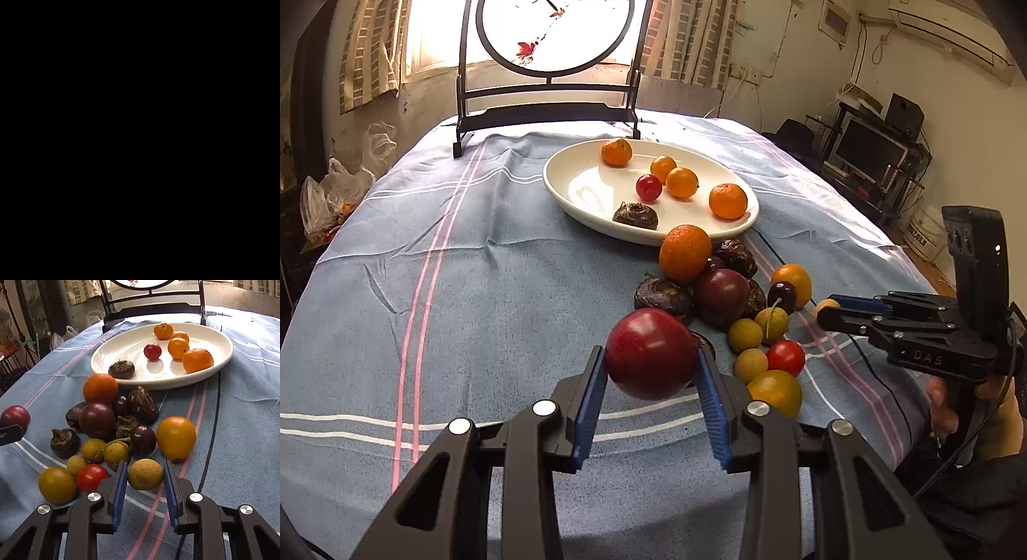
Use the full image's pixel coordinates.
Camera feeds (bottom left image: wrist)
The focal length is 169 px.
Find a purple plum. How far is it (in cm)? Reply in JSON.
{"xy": [97, 420], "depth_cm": 16.2}
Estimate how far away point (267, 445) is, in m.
0.14
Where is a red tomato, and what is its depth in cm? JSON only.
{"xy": [91, 477], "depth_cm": 13.6}
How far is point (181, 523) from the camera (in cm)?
6.5
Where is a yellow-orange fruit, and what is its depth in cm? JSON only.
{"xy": [176, 438], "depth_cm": 14.2}
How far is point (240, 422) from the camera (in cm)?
17.0
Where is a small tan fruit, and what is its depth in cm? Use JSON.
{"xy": [144, 474], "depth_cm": 11.0}
